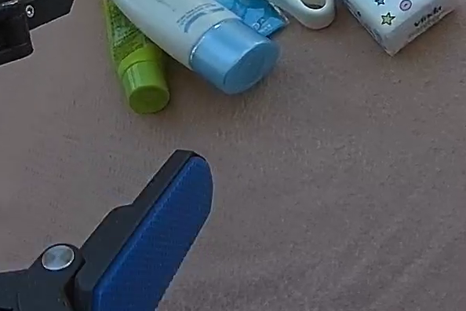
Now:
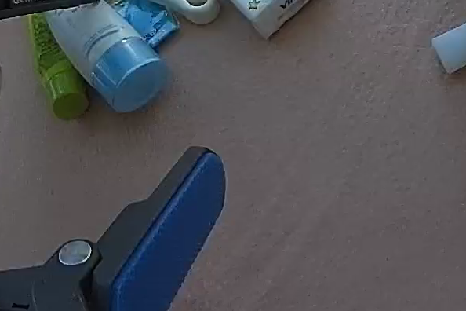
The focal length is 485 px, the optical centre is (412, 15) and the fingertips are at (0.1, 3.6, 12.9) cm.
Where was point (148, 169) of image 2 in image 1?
[245, 180]
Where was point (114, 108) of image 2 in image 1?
[220, 92]
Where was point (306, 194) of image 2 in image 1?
[429, 224]
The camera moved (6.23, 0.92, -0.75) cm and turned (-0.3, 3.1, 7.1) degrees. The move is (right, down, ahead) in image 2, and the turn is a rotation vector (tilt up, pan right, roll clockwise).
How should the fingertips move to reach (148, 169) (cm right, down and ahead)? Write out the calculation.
Same point in image 1: (245, 180)
Lens distortion: too large to triangulate
Depth ≈ 24.2 cm
Right of the camera ≈ -15.4 cm
Down from the camera ≈ 8.9 cm
From the fingertips = (right, down, depth) - fingertips = (-15.4, 8.9, 24.2) - (0.1, 3.6, 12.9) = (-15.5, 5.3, 11.3) cm
Between the fingers? no
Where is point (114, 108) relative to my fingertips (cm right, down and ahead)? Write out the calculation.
Same point in image 1: (220, 92)
Lens distortion: too large to triangulate
Depth ≈ 24.2 cm
Right of the camera ≈ -17.5 cm
Down from the camera ≈ 5.4 cm
From the fingertips = (right, down, depth) - fingertips = (-17.5, 5.4, 24.2) - (0.1, 3.6, 12.9) = (-17.6, 1.8, 11.3) cm
Between the fingers? no
